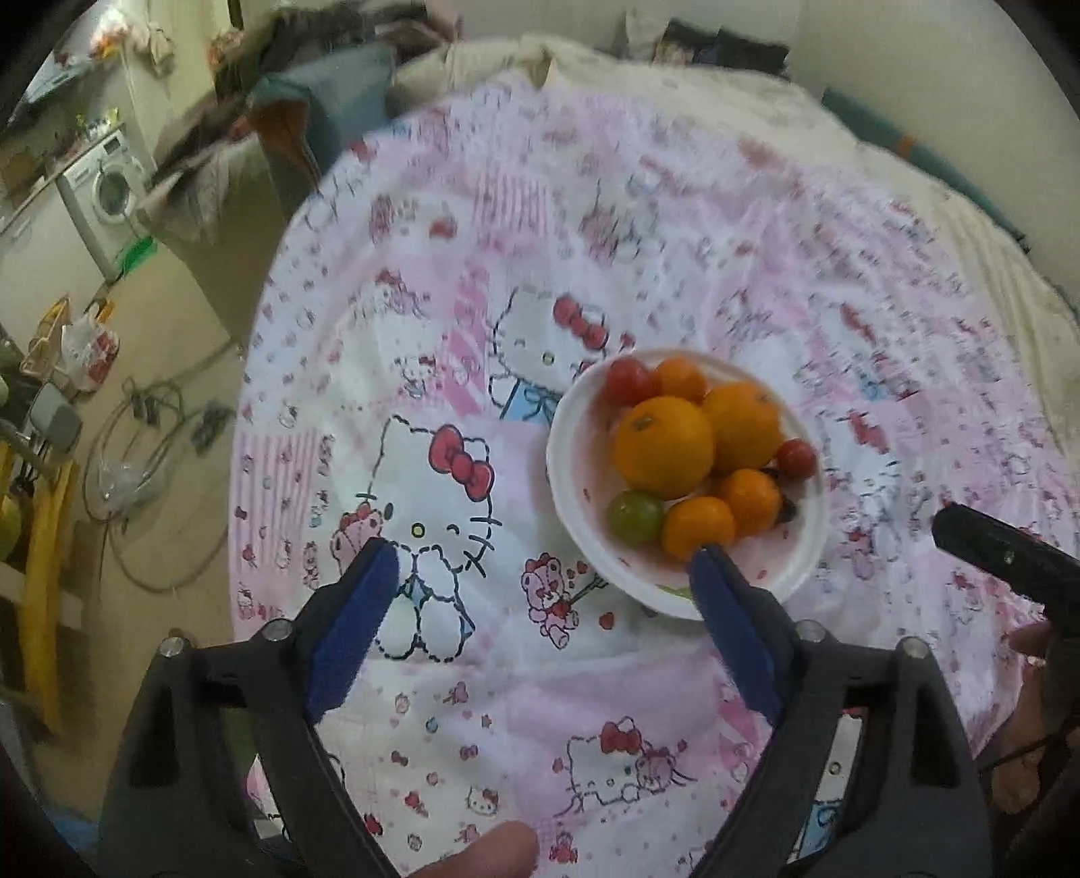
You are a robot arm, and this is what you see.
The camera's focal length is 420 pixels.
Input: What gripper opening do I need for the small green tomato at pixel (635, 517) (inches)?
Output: Approximately 1.3 inches.
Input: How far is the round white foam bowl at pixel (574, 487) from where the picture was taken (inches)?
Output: 9.6 inches.
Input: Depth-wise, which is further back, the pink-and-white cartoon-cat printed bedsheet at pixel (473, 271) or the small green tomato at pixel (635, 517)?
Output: The pink-and-white cartoon-cat printed bedsheet.
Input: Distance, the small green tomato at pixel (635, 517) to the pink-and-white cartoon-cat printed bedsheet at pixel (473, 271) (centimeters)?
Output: About 24.4 centimeters.
